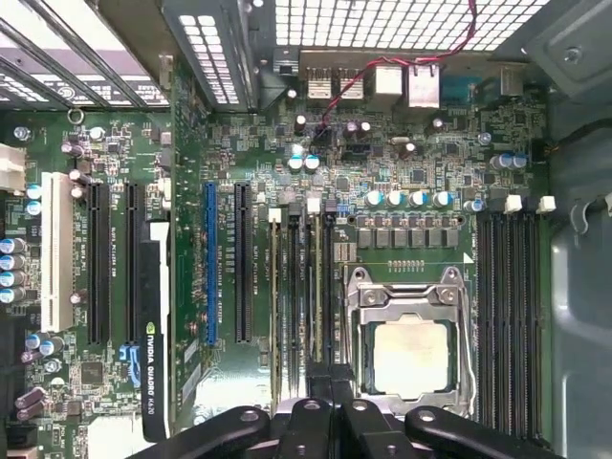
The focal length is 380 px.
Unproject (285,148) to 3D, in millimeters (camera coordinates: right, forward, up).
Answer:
(-12, 222, 50)

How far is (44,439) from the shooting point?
0.211 metres

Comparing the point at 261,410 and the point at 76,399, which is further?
the point at 76,399

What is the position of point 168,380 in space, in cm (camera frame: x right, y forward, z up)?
(-5.4, 14.9, -5.8)

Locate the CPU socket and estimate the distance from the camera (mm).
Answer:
(411, 354), 217 mm

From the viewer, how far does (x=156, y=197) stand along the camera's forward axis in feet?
0.712

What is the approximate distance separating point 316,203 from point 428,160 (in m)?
0.077

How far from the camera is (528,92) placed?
0.232 m

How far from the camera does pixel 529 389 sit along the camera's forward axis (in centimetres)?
22.6

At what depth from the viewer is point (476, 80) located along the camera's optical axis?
0.710 ft

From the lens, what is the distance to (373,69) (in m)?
0.200

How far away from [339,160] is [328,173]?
0.011m

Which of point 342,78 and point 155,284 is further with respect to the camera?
point 342,78

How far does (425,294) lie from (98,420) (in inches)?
7.78

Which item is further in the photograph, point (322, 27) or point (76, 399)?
point (76, 399)

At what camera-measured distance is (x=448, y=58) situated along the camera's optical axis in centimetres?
19.6

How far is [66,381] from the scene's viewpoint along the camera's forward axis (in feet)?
0.697

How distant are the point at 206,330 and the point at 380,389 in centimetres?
10.4
